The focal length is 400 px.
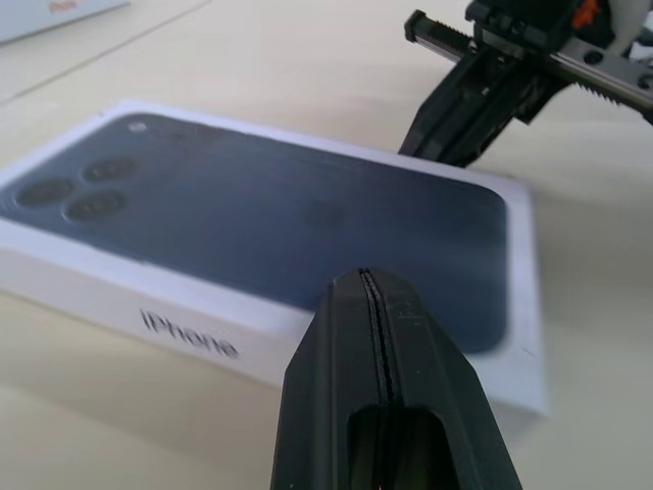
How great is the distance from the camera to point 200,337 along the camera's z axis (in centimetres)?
10.9

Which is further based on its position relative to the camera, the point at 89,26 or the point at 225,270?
the point at 89,26

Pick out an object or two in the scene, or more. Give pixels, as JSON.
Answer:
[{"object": "lid", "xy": [256, 219]}]

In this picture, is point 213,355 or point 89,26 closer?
point 213,355

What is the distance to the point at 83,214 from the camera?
123 millimetres

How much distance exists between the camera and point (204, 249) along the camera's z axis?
115 mm

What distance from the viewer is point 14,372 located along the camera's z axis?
113mm

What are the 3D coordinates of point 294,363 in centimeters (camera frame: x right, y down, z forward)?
(-0.5, 2.0, 6.9)

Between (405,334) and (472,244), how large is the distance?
0.220 feet

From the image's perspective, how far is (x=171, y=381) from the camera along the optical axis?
4.41 inches

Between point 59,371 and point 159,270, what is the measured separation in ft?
0.141

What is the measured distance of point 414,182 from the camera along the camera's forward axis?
147 millimetres

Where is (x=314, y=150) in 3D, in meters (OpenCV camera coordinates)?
(-0.005, -0.038, 0.160)

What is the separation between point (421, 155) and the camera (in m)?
0.167

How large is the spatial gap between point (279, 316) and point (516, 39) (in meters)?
0.128

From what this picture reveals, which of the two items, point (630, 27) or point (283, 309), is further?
point (630, 27)

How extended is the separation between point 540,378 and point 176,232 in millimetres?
106

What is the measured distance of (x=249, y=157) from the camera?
0.509 ft
